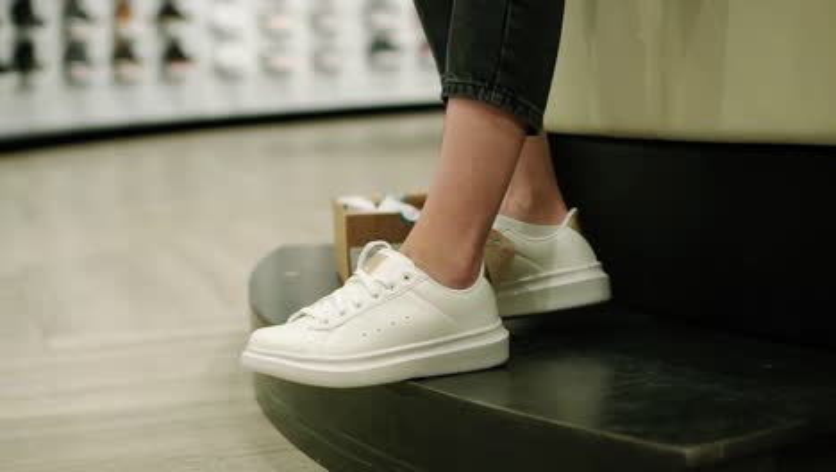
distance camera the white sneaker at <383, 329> approximately 150cm
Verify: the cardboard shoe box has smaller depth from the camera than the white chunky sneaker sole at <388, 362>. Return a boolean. false
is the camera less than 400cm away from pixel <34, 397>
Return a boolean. true
